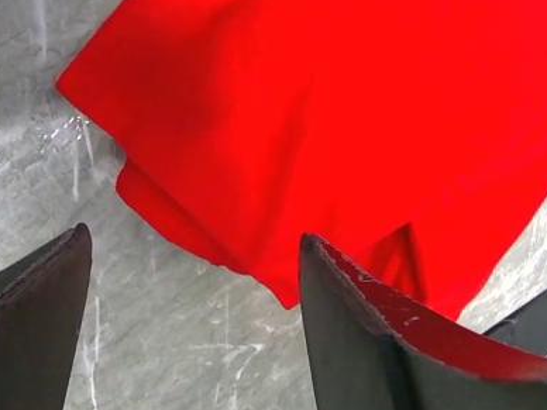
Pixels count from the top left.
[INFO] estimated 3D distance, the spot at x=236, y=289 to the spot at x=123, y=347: 0.060 metres.
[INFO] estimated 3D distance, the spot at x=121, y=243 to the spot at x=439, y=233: 0.147 metres.
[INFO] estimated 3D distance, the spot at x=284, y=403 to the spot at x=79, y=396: 0.130 metres.
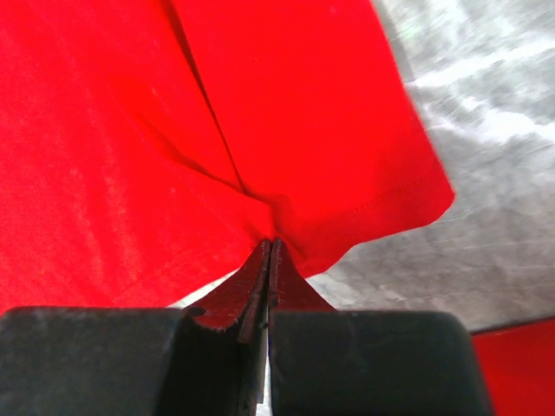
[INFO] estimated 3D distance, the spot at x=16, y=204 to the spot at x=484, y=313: 0.271 metres.
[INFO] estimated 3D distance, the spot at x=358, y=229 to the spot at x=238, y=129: 0.073 metres.
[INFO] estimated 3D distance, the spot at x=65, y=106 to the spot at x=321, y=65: 0.116 metres.
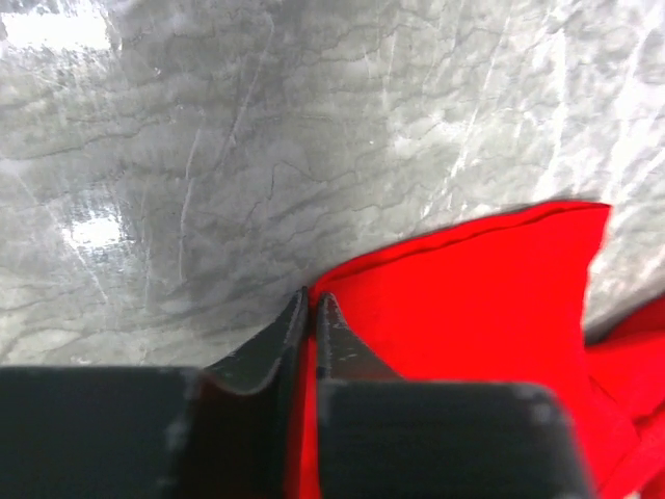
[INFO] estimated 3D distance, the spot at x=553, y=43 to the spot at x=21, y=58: 0.158 metres.
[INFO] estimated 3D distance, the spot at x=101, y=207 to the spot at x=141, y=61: 0.042 metres.
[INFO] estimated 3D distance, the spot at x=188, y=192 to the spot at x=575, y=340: 0.197 metres.
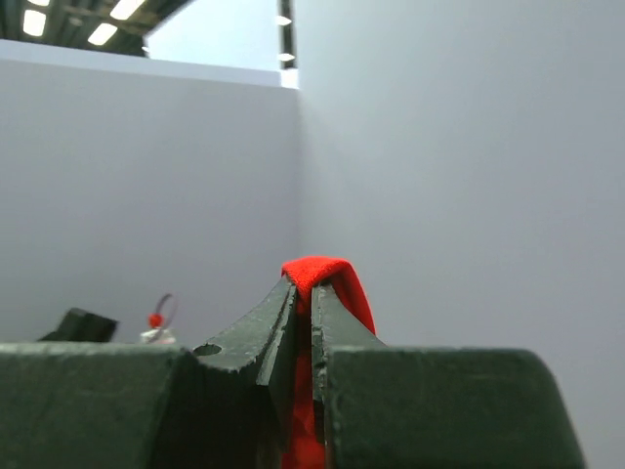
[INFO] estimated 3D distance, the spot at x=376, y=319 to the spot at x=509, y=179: 0.393 metres.
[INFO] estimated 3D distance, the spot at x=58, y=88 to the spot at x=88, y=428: 0.836 metres.
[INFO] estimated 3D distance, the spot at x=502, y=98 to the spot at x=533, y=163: 0.101 metres.
